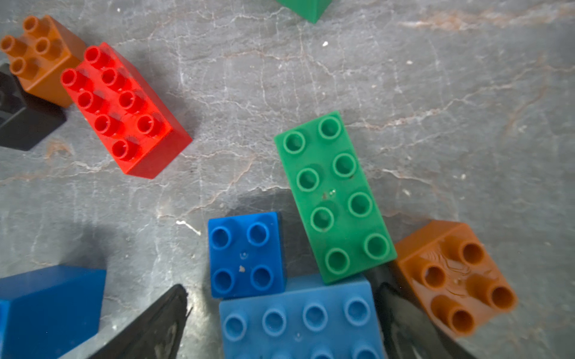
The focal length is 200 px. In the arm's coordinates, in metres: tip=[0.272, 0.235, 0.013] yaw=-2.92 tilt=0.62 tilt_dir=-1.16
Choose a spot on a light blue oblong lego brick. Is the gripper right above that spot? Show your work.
Light blue oblong lego brick: pixel (300, 320)
Where the gripper would land: (282, 293)
Error right in the image ≈ 0.009 m
Error up in the image ≈ -0.004 m
Image right, in the arm's axes = (cos(yaw), sin(yaw)) = (cos(-2.92), sin(-2.92)) = (-0.976, -0.220)
Image up, in the arm's axes = (-sin(yaw), cos(yaw)) = (0.220, -0.976)
Move = error right · image right + error up · image up = 0.009 · (-0.976, -0.220) + (-0.004) · (0.220, -0.976) = (-0.010, 0.002) m
Goal = tip + move = (0.272, 0.235) + (-0.010, 0.002) = (0.262, 0.237) m
Distance to move = √((-0.010)² + 0.002²) = 0.010 m
Lined up (within 0.02 m)? 0.010 < 0.02, so yes
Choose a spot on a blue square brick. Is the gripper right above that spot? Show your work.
Blue square brick: pixel (246, 255)
Where the gripper would land: (282, 293)
Error right in the image ≈ -0.014 m
Error up in the image ≈ 0.019 m
Image right, in the arm's axes = (cos(yaw), sin(yaw)) = (cos(-2.92), sin(-2.92)) = (-0.976, -0.220)
Image up, in the arm's axes = (-sin(yaw), cos(yaw)) = (0.220, -0.976)
Move = error right · image right + error up · image up = -0.014 · (-0.976, -0.220) + 0.019 · (0.220, -0.976) = (0.018, -0.015) m
Goal = tip + move = (0.272, 0.235) + (0.018, -0.015) = (0.290, 0.220) m
Distance to move = √(0.018² + (-0.015)²) = 0.023 m
Lined up (within 0.02 m)? 0.023 ≥ 0.02, so no
